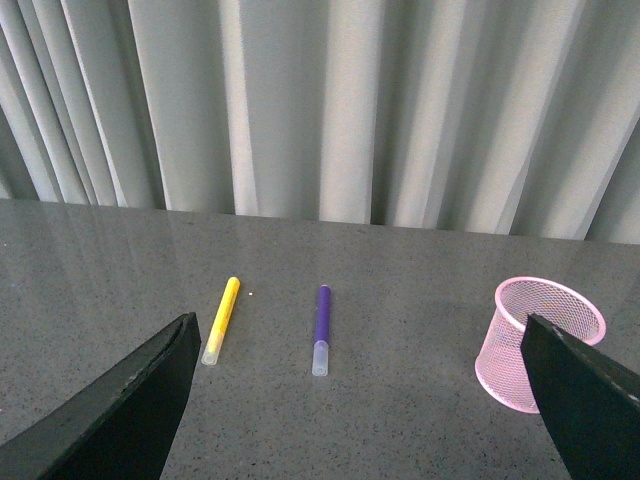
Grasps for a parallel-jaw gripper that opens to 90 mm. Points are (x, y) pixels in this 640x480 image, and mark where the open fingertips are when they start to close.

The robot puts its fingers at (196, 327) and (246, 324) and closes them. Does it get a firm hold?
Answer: Yes

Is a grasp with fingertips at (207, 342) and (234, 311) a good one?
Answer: No

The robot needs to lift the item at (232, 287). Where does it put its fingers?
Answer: [[209, 318], [239, 320]]

